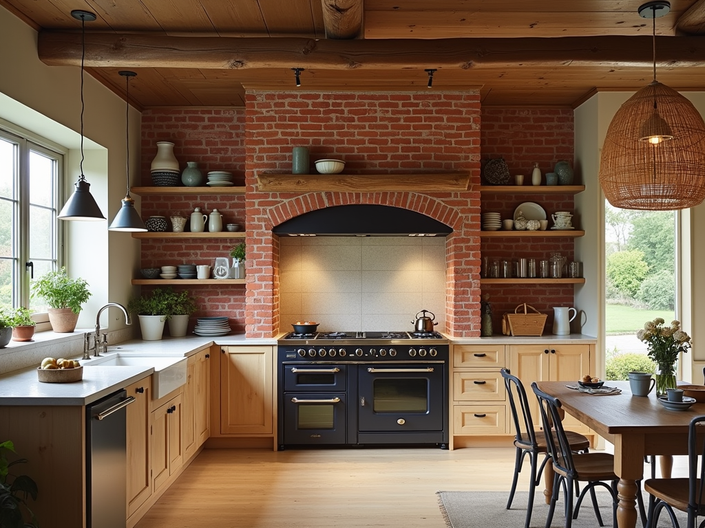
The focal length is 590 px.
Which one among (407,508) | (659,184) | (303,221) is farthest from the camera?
(303,221)

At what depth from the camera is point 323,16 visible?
3602 millimetres

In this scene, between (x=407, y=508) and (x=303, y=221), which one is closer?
(x=407, y=508)

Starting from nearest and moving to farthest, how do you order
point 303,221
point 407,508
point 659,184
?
point 659,184 < point 407,508 < point 303,221

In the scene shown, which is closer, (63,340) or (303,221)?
(63,340)

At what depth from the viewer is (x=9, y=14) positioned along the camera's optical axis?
344 cm

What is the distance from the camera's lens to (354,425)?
4.90 m

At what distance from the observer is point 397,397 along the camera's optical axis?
4.93 meters

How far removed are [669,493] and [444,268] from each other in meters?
3.05

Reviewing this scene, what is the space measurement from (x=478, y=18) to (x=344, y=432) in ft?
10.9

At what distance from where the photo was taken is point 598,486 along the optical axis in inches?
163

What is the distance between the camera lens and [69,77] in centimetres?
414

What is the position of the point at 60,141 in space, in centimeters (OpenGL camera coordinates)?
(-221, 93, -444)

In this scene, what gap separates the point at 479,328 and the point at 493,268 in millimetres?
615

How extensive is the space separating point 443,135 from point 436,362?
1.96m

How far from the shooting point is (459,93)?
16.6 feet

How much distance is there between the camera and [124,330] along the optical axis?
5.07 m

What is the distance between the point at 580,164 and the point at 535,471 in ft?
10.5

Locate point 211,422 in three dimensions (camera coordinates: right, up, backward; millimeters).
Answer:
(-1186, -1330, -4914)

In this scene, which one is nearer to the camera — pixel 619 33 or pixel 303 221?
pixel 619 33

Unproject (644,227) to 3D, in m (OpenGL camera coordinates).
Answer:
(2.61, 0.32, -5.24)

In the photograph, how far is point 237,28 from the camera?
3.85 meters

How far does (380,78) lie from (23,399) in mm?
3429
